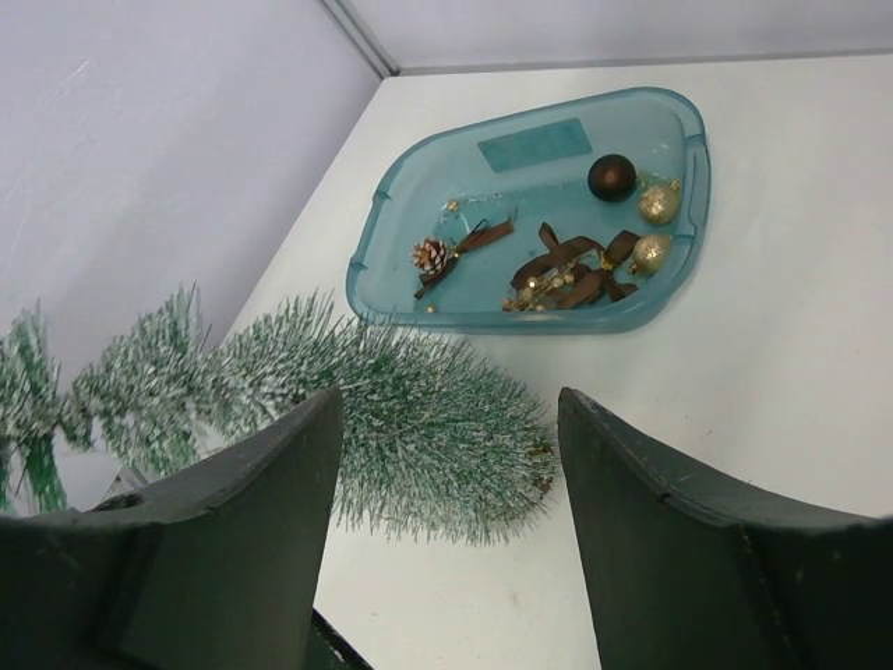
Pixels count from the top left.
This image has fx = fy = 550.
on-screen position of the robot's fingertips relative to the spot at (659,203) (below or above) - Below.
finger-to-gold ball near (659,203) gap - 0.437 metres.
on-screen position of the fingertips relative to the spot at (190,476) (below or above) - Above.
